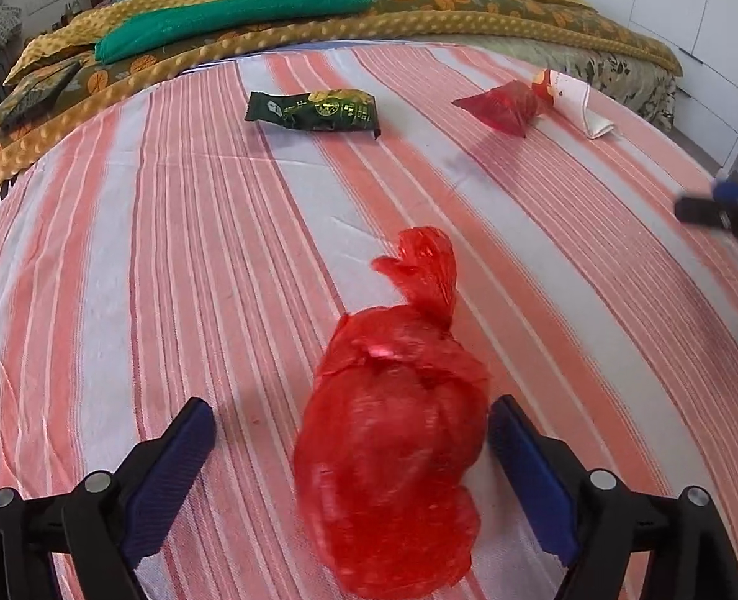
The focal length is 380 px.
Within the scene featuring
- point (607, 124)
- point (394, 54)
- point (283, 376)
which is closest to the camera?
point (283, 376)

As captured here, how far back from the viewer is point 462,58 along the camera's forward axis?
33.8 cm

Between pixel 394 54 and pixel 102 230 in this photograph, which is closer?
pixel 102 230

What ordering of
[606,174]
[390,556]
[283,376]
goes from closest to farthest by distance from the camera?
[390,556], [283,376], [606,174]

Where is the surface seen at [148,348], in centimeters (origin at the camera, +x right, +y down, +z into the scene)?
(-8.4, 1.8, 12.6)

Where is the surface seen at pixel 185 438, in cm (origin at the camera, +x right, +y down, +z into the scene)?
(-4.8, 3.7, 8.8)

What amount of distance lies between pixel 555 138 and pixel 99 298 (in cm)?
30.6

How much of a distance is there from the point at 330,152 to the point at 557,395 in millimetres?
172

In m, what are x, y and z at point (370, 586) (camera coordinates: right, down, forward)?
(0.001, 0.064, 0.067)

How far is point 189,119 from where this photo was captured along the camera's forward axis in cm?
23.8

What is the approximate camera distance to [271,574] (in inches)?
3.33

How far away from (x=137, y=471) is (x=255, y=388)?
0.181ft

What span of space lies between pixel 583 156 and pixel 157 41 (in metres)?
0.419

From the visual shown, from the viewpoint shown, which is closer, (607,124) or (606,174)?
(606,174)

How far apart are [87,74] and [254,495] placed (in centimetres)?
43.7

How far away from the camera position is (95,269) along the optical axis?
14.9 cm

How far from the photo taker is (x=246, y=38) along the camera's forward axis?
337 mm

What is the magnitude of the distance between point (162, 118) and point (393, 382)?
0.918 ft

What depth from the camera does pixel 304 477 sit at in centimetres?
8.0

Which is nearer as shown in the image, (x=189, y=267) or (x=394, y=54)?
(x=189, y=267)

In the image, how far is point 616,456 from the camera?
108mm

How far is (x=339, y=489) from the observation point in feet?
0.242

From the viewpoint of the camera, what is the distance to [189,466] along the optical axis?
8.9 centimetres
